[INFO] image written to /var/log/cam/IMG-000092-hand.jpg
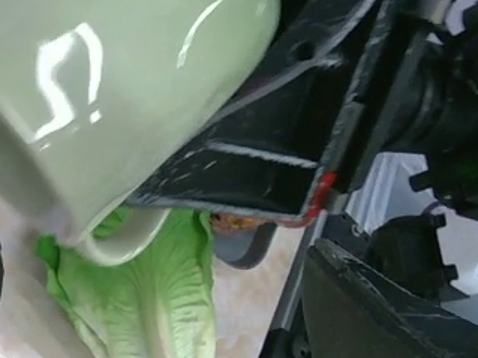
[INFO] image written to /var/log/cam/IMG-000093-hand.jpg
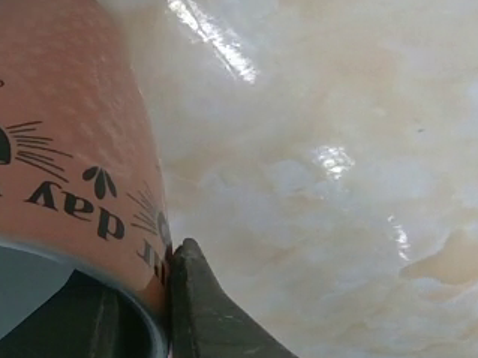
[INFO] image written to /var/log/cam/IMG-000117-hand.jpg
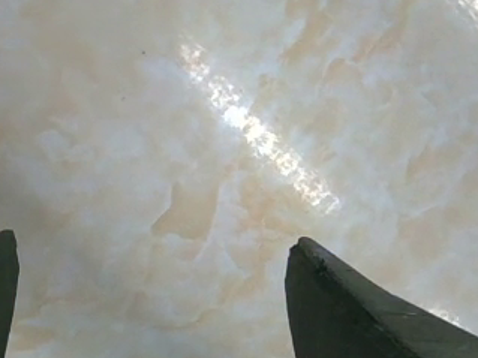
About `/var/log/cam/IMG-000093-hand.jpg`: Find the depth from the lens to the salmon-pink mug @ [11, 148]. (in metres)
0.105 meters.
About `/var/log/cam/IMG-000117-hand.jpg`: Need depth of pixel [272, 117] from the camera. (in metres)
0.336 meters.
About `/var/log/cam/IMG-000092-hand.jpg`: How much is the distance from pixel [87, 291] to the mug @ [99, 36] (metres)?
0.341 meters.
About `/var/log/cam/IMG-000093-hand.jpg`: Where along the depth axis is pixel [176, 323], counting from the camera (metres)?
0.105 meters.
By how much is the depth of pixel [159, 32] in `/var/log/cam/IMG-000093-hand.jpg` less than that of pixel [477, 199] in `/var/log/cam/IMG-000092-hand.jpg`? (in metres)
0.173 meters.
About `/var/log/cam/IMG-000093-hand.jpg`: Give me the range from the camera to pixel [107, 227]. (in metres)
0.105 meters.
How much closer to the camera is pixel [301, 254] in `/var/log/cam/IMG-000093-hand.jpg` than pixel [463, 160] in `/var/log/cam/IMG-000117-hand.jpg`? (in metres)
0.115 meters.
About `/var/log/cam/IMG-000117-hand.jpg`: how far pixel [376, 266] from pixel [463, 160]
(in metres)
0.073 meters.
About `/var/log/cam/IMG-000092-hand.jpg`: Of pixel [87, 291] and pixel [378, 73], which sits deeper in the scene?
Pixel [87, 291].
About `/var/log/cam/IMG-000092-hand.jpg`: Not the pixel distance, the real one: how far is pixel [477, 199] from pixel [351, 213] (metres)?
0.423 meters.
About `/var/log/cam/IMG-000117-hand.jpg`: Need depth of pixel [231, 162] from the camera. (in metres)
0.340 meters.
